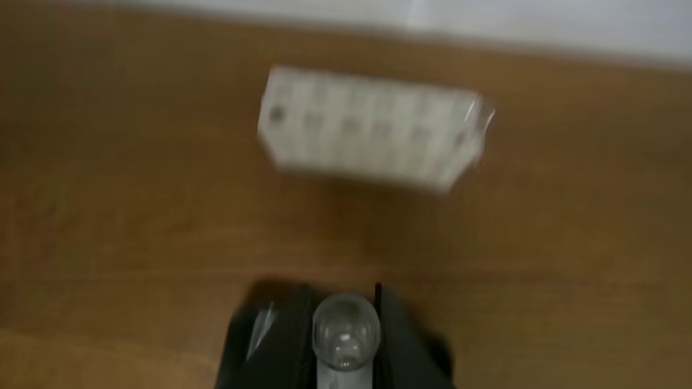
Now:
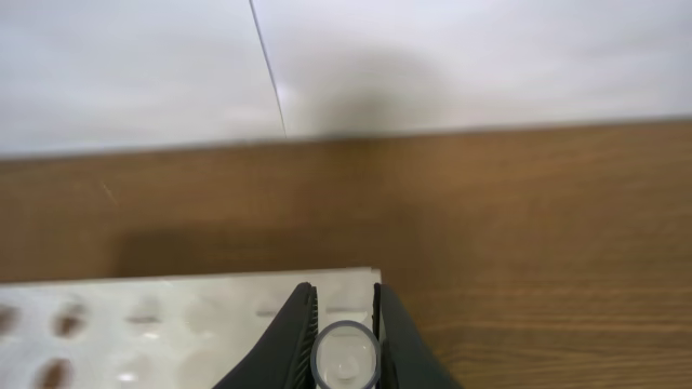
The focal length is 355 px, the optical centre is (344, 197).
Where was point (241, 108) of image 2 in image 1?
[381, 0]
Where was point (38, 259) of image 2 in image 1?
[232, 83]
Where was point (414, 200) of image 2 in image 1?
[484, 88]
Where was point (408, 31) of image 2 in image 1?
out of view
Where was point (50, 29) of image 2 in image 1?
out of view
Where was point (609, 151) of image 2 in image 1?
[634, 80]
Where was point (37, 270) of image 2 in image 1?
[232, 89]
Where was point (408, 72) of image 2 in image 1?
out of view
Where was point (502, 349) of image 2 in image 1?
[520, 185]
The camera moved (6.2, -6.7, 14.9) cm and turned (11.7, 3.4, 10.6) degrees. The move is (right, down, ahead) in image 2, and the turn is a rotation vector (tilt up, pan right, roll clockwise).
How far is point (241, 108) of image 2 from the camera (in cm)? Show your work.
Same point in image 1: (381, 0)
Lens distortion: small
Without the rotation = (381, 0) rotated by (-11.7, -3.4, -10.6) degrees = (330, 85)
Parallax in x = 330 - 241 = 89 px
Pixels from centre = 330 - 344 = -14 px
Depth = (focal length * move right - pixels from centre * move ahead) / parallax = (355 * 6.2 - (-14) * 14.9) / 89 = (2201 - (-208.6)) / 89 = 2409.6 / 89 = 27.1 cm
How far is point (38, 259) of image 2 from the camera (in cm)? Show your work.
Same point in image 1: (232, 83)
Lens distortion: small
Without the rotation = (232, 83) rotated by (-11.7, -3.4, -10.6) degrees = (201, 181)
Parallax in x = 201 - 38 = 163 px
Pixels from centre = 201 - 344 = -143 px
Depth = (focal length * move right - pixels from centre * move ahead) / parallax = (355 * 6.2 - (-143) * 14.9) / 163 = (2201 - (-2130.7)) / 163 = 4331.7 / 163 = 26.6 cm
